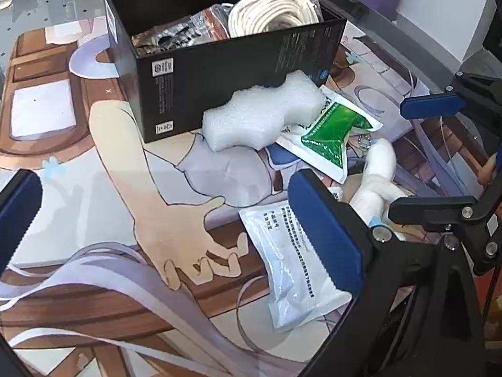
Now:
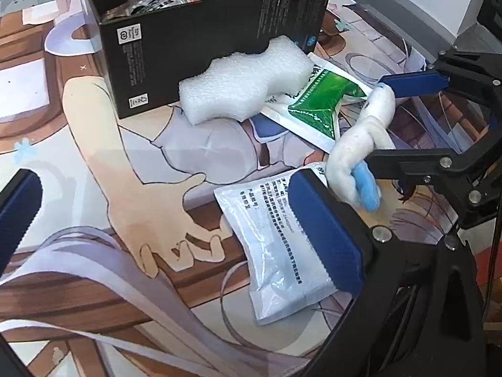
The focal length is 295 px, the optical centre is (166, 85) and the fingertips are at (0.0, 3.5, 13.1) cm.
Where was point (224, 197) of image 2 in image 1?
[248, 218]
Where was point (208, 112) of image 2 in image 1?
[229, 141]
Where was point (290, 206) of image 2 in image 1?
[297, 217]
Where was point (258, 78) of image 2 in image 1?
[276, 111]
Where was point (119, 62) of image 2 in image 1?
[150, 91]
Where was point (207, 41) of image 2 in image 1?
[230, 75]
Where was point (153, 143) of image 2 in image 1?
[177, 167]
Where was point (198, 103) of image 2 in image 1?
[221, 132]
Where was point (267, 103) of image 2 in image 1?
[282, 133]
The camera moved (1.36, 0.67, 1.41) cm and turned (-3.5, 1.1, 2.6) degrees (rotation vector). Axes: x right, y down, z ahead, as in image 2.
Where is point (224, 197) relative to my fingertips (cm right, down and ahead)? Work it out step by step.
In image 1: (248, 218)
Lens distortion: too large to triangulate
Depth: about 14.2 cm
Right of the camera: about 3.0 cm
Down from the camera: about 5.8 cm
From the fingertips = (right, down, depth) - fingertips = (3.0, 5.8, 14.2) - (0.0, 3.5, 13.1) = (3.0, 2.3, 1.1) cm
Between the fingers? no
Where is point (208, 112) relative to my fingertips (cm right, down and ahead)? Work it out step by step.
In image 1: (229, 141)
Lens distortion: small
Corrected for the turn = (229, 141) rotated by (3.5, -1.1, -2.6) degrees = (225, 120)
Disparity in x = 225 - 208 = 17 px
Pixels from centre = 225 - 166 = 59 px
Depth = (focal length * move right - pixels from centre * move ahead) / disparity = (295 * 1.36 - 59 * 1.41) / 17 = (401.2 - 83.19) / 17 = 318.01 / 17 = 18.7 cm
Right of the camera = (x - centre x) * depth / focal length = (208 - 166) * 18.7 / 295 = 2.7 cm
Down from the camera = (y - centre y) * depth / focal length = (112 - 85) * 18.7 / 295 = 1.7 cm
From the fingertips = (right, down, depth) - fingertips = (2.7, 1.7, 18.7) - (0.0, 3.5, 13.1) = (2.7, -1.8, 5.6) cm
Between the fingers? no
